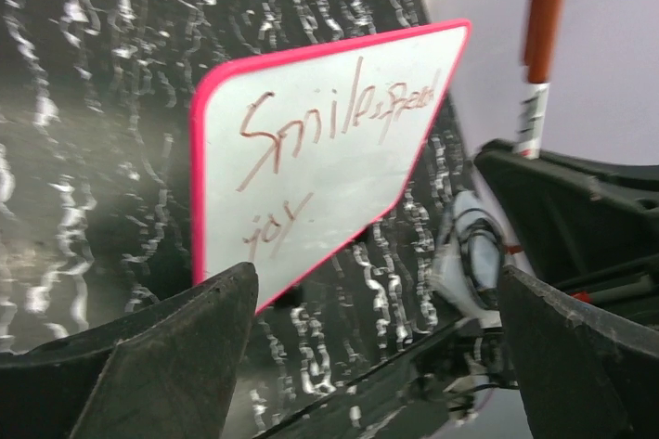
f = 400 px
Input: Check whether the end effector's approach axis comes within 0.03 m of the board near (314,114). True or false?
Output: False
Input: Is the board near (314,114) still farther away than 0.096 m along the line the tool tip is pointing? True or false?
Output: True
